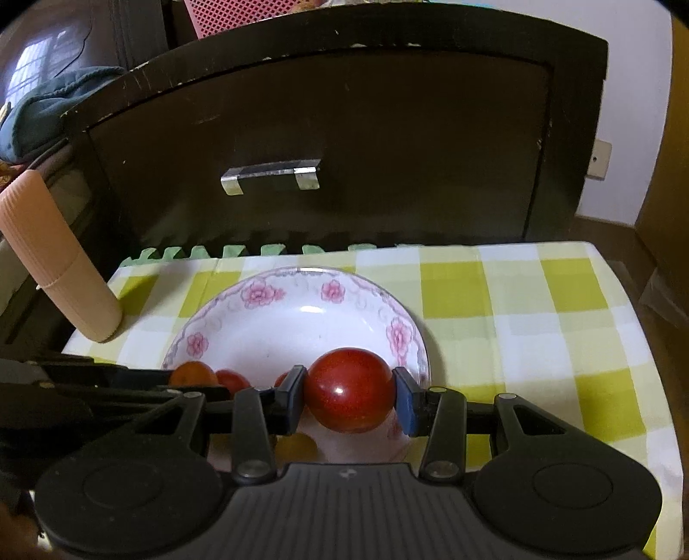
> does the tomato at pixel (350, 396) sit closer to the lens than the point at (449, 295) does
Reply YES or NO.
YES
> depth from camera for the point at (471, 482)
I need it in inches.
2.1
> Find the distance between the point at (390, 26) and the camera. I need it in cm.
15.3
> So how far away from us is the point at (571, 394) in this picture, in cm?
17.4
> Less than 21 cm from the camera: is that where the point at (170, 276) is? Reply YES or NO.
NO
